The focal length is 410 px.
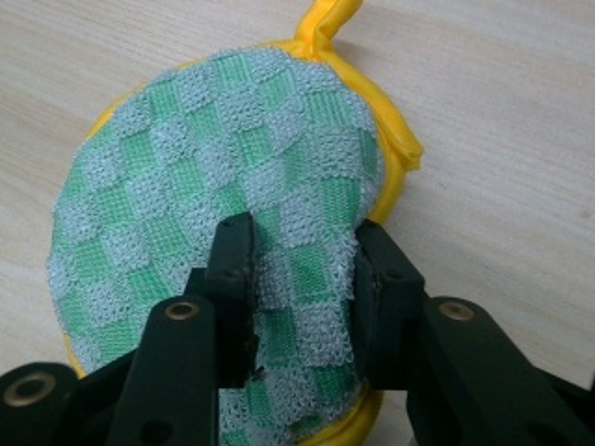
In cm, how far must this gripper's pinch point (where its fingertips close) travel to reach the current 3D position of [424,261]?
4.4

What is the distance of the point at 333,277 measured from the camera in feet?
0.28

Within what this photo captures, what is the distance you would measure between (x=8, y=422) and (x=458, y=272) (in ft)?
0.38

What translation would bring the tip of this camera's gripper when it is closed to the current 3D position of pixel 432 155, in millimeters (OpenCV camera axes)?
(45, -28, 21)

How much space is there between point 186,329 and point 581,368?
11.4 cm

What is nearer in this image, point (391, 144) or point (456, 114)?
point (391, 144)

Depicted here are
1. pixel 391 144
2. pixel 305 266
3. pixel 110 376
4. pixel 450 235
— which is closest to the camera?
pixel 110 376

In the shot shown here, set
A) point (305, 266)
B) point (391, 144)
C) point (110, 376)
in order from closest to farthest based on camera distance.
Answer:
point (110, 376) < point (305, 266) < point (391, 144)

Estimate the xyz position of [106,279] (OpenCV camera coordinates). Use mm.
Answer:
(-48, 14, 98)

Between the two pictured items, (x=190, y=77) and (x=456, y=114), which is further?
(x=456, y=114)

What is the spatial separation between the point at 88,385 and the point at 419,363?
0.179 feet

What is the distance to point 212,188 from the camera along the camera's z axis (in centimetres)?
9.7

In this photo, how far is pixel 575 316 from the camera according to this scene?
123mm

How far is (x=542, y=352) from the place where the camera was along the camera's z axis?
12.2 cm

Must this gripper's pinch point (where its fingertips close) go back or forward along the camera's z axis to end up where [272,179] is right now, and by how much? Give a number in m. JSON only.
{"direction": "back", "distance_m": 0.019}

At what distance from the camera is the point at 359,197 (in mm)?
90

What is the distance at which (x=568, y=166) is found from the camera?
0.427ft

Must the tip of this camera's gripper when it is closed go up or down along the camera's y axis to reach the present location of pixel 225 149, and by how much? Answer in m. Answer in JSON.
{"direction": "up", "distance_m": 0.024}

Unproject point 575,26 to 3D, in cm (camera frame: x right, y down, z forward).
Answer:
(8.8, -6.3, 13.7)

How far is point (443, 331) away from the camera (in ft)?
0.22

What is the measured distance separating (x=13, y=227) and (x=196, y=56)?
95 mm

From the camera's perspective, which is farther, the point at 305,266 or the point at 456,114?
the point at 456,114

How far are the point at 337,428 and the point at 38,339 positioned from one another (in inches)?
4.36

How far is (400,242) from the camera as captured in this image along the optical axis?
0.13 m

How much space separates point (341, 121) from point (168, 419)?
6.9 centimetres

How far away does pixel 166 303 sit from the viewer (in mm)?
70

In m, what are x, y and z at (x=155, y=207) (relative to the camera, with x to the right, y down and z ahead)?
(-0.036, -0.004, 0.098)
